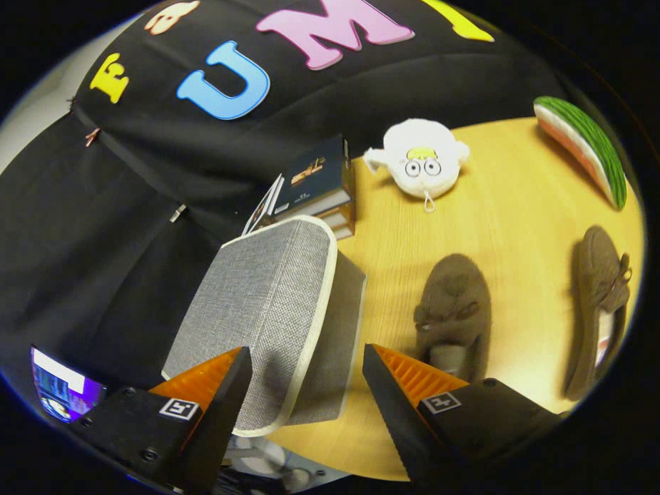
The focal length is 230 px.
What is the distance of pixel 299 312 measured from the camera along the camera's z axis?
0.643 feet

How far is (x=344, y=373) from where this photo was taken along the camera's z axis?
0.893 ft

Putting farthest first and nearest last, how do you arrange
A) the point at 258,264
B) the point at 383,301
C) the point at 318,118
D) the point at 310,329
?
the point at 318,118, the point at 383,301, the point at 258,264, the point at 310,329

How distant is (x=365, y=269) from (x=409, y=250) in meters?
0.09

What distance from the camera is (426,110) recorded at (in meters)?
0.57

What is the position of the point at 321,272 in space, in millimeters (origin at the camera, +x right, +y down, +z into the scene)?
(-8, 27, 223)

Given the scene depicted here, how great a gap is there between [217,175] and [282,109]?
0.45 m

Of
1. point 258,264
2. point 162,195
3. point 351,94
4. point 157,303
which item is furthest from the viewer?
point 162,195

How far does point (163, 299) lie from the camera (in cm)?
82.4

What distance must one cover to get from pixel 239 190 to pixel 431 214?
84.8 cm

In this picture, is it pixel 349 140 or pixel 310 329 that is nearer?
pixel 310 329

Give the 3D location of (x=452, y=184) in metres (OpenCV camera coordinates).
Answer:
(0.225, -0.132, 0.371)

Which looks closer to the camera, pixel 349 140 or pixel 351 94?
pixel 351 94

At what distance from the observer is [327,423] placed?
0.803 ft

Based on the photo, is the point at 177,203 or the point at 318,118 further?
the point at 177,203

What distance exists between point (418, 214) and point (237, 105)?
2.341 feet

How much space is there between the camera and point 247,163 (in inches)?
33.01

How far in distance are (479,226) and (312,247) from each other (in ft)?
0.89

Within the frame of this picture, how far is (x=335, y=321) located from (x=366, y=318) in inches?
3.08

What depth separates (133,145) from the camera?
2.368 feet

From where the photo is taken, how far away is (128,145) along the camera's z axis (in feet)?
2.33

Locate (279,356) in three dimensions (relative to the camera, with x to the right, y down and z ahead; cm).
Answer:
(-4.0, 10.3, 16.9)

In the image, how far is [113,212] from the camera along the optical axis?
717 mm
